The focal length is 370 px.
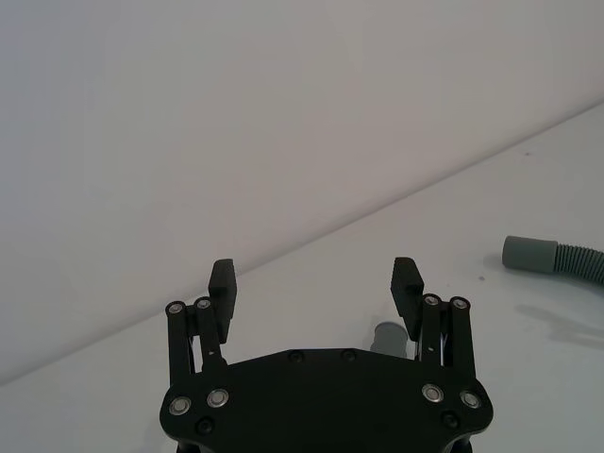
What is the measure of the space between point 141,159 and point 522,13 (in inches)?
18.97

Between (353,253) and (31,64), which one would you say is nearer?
(31,64)

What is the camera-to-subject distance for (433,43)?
41.8 cm

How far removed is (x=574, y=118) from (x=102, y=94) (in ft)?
2.28

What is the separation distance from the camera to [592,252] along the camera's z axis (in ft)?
0.99

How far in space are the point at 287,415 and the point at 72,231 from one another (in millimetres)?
269

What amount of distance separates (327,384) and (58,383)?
273mm

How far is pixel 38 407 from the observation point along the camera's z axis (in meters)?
0.26

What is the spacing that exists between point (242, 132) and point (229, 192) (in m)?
0.06

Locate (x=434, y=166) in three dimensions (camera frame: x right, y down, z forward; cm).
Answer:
(18.0, -8.3, 50.1)

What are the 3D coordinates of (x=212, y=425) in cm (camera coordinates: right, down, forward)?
(-2.2, 4.9, 9.1)

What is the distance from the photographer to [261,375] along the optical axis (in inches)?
3.96

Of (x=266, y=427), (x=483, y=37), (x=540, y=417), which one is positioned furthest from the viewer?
(x=483, y=37)

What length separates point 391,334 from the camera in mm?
254

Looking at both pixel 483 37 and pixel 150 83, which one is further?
pixel 483 37

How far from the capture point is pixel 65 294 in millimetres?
305

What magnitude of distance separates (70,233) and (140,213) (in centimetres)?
5.3

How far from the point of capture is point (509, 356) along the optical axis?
0.870 feet

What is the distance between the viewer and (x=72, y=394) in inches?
10.52

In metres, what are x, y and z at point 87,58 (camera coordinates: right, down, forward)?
(-0.145, -0.115, 0.249)

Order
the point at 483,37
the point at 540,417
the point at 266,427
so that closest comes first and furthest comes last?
the point at 266,427
the point at 540,417
the point at 483,37

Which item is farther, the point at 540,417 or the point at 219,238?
the point at 219,238

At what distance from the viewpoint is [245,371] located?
102 mm
